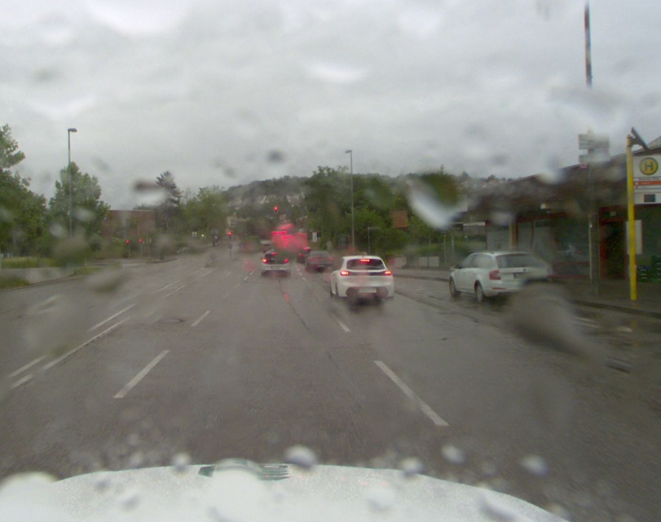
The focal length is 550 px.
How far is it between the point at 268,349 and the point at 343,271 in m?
7.85

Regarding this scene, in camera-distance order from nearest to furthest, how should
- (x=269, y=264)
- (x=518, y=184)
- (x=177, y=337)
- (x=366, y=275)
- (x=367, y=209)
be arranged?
1. (x=177, y=337)
2. (x=366, y=275)
3. (x=518, y=184)
4. (x=269, y=264)
5. (x=367, y=209)

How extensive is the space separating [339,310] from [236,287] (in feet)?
28.8

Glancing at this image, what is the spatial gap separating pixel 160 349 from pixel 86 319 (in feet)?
15.0

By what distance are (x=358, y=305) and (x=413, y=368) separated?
28.3 ft

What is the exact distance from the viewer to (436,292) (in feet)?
65.0

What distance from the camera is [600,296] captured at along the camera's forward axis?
15475mm

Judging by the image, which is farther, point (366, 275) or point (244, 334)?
point (366, 275)

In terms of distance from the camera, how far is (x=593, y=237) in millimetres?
22794

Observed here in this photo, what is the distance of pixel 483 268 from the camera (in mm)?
16205

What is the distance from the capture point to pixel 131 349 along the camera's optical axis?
27.6ft

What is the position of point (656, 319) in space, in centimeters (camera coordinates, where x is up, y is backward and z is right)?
(-115, -1220, 626)

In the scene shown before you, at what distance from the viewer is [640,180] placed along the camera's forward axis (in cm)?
1495

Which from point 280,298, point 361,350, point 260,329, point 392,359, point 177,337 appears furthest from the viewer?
point 280,298

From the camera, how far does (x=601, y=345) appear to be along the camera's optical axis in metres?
9.38

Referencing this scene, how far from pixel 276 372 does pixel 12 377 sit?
3.34m

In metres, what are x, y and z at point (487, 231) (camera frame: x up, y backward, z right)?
(1.46, -30.04, 7.69)

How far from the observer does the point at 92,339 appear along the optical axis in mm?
9534

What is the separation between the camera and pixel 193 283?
956 inches

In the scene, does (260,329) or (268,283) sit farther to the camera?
(268,283)

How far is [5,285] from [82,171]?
56.6 feet

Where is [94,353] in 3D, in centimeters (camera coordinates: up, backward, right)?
(-143, -804, -372)

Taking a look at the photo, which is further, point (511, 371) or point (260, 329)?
point (260, 329)
